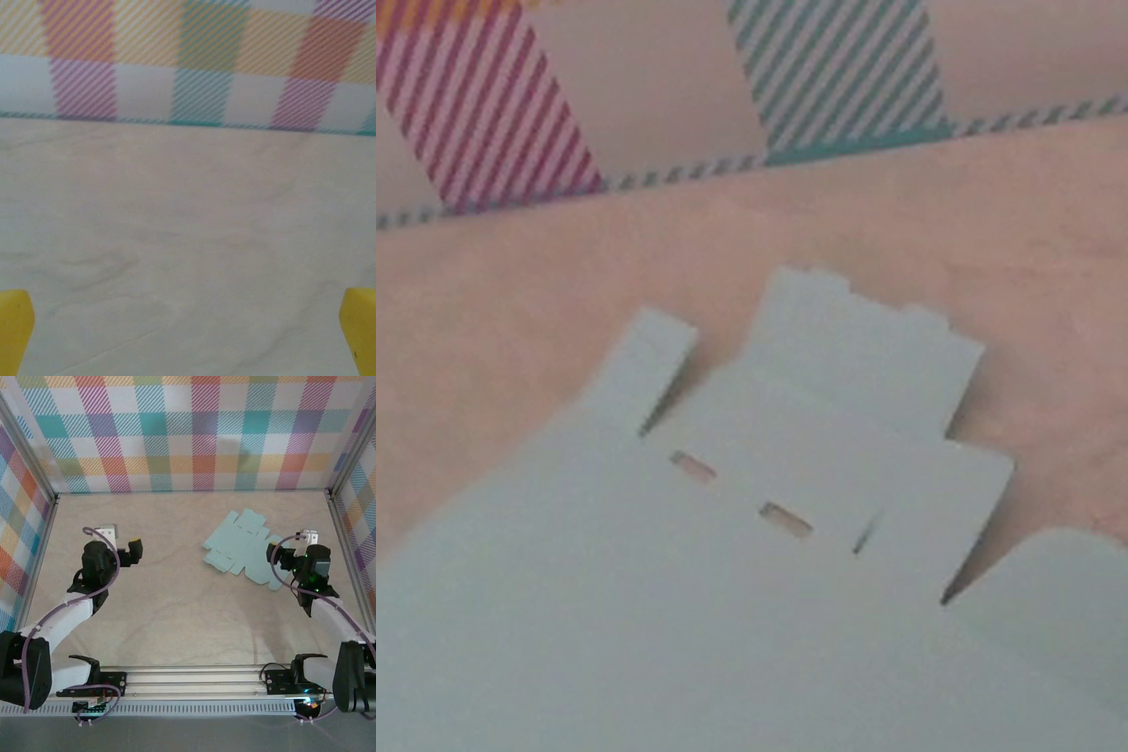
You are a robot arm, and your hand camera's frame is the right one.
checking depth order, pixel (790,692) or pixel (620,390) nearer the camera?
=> Pixel (790,692)
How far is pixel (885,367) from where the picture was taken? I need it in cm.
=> Roughly 35 centimetres
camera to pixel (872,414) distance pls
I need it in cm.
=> Roughly 35 centimetres
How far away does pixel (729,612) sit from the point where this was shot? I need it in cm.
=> Roughly 31 centimetres
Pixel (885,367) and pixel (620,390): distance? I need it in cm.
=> Roughly 11 centimetres
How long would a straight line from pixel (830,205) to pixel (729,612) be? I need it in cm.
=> Roughly 21 centimetres
